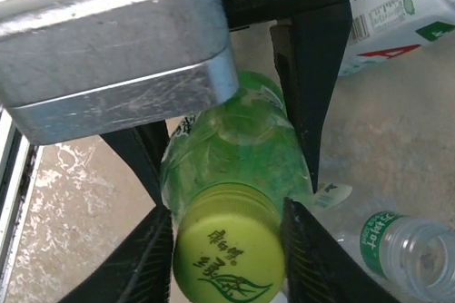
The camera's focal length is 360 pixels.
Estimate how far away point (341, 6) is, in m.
0.11
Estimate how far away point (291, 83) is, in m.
0.13
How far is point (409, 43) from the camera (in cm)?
24.6
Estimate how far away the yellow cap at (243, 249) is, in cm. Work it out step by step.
True size ≈ 2.6 cm
Edges: (175, 249), (281, 249)
Size in pixels = 281 − 175 = 106 px
Depth = focal length × true size ÷ size in pixels = 360 × 2.6 ÷ 106 = 8.8 cm
